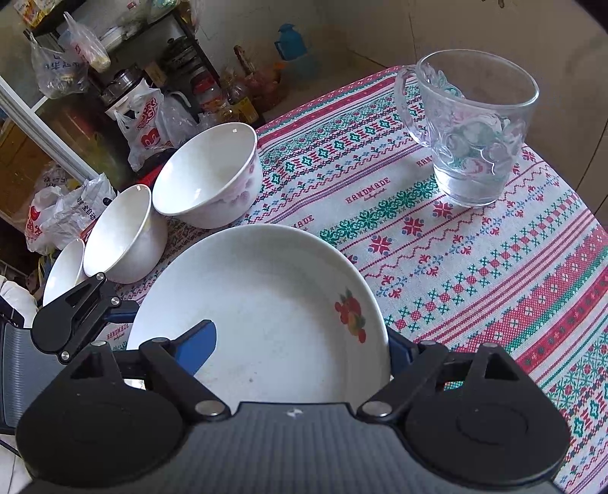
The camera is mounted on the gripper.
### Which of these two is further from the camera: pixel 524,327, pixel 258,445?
pixel 524,327

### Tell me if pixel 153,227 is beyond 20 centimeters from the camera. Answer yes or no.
yes

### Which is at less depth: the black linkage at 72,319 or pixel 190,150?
the black linkage at 72,319

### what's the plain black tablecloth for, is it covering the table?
it's not plain black, it's patterned in white, red, green and blue

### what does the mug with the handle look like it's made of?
it looks like it's made of clear glass.

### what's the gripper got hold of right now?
a white plate

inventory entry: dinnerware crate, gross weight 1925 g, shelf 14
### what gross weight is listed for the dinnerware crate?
the crate's gross weight is listed as 1925 g.

